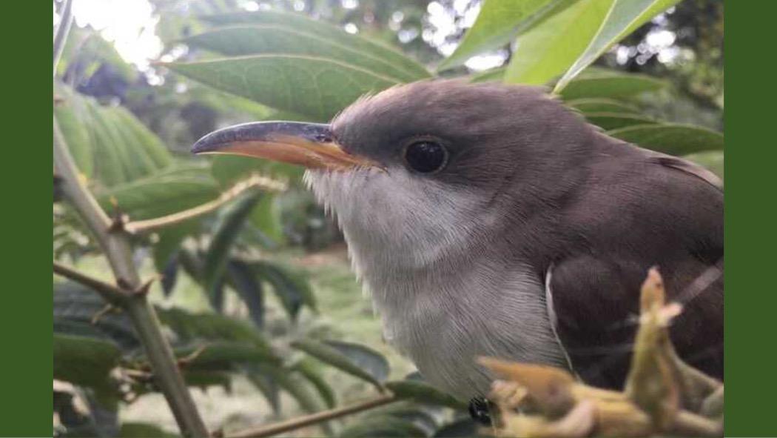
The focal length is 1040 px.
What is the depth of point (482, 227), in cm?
18.8
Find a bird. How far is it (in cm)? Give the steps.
Location: (508, 227)
Endpoints: (208, 134), (721, 301)
Size in pixels = √((721 - 208)² + (301 - 134)²) = 539 px
Actual size ≈ 9.8 cm
Depth = focal length × actual size / size in pixels = 1040 × 9.8 / 539 = 18.9 cm
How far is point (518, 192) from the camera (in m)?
0.19
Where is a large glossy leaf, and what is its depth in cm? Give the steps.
Location: (297, 45)
Endpoints: (187, 38), (428, 75)
Size in pixels = √((428 - 187)² + (75 - 38)²) = 244 px
Actual size ≈ 5.0 cm
Depth = focal length × actual size / size in pixels = 1040 × 5.0 / 244 = 21.3 cm
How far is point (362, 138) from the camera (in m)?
0.20
